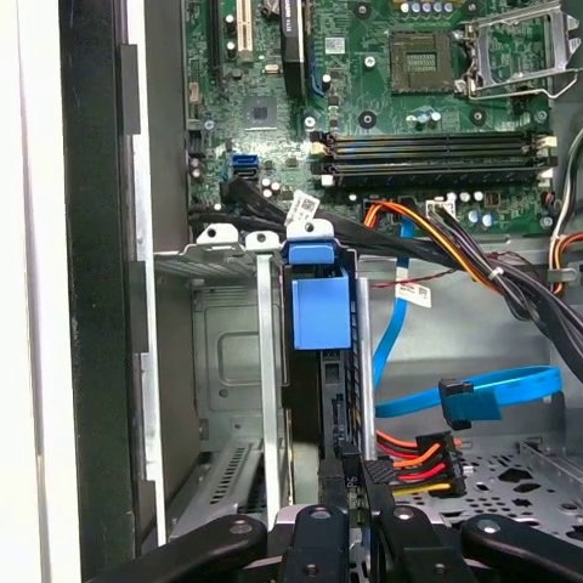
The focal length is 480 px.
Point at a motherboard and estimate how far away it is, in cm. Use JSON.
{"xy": [422, 72], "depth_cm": 32.4}
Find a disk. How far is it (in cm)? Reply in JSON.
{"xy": [318, 310], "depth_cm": 18.0}
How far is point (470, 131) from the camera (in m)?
0.326
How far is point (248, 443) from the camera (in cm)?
32.0
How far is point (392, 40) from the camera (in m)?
0.324
